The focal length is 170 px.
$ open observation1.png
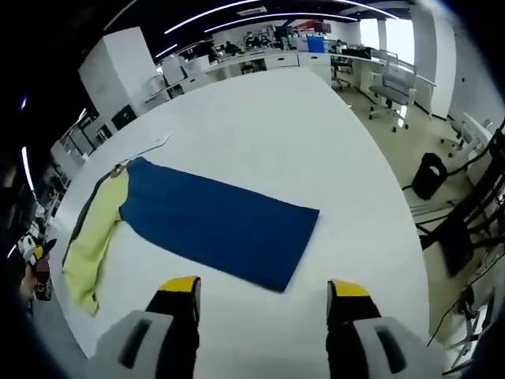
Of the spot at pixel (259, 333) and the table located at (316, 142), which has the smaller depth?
The spot at pixel (259, 333)
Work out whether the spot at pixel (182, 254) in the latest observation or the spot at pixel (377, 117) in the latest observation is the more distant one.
The spot at pixel (377, 117) in the latest observation
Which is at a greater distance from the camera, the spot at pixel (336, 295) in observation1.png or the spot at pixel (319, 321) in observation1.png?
The spot at pixel (319, 321) in observation1.png
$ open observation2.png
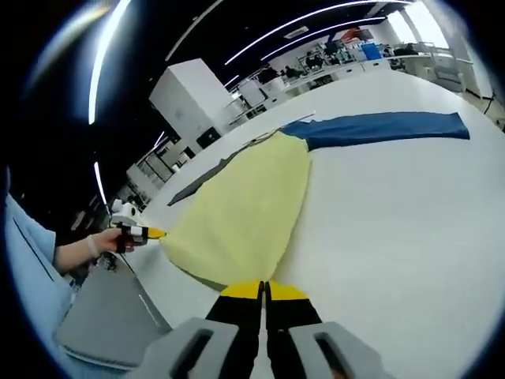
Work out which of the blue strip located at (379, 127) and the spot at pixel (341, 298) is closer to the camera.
The spot at pixel (341, 298)
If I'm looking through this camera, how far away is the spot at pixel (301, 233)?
~16.7 centimetres
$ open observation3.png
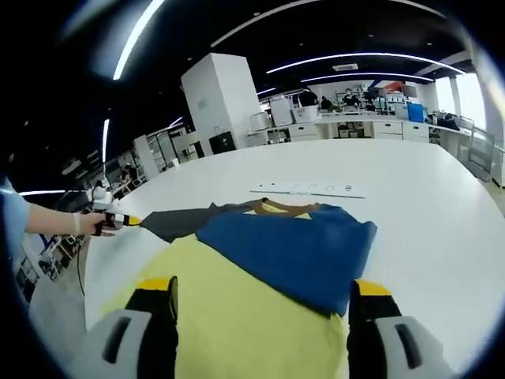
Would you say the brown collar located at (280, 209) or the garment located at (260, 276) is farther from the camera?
The brown collar
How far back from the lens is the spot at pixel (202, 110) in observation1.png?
~41.7 centimetres
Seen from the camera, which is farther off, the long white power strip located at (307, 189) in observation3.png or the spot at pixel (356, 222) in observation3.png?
The long white power strip located at (307, 189) in observation3.png
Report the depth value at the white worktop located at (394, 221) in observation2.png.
~11.0 centimetres
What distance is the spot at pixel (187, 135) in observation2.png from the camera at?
~295.5 centimetres
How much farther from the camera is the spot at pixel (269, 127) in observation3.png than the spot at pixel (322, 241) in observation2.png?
221.7 centimetres
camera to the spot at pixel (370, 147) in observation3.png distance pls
~53.3 centimetres
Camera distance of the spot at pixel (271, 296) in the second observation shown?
~8.5 centimetres
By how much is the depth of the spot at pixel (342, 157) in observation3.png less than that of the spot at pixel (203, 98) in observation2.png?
192.5 centimetres
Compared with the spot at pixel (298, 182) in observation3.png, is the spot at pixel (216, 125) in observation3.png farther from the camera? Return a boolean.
True
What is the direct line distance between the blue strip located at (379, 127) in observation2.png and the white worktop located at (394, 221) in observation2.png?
~18.8 centimetres
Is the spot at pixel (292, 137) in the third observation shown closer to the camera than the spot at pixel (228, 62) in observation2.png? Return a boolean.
True
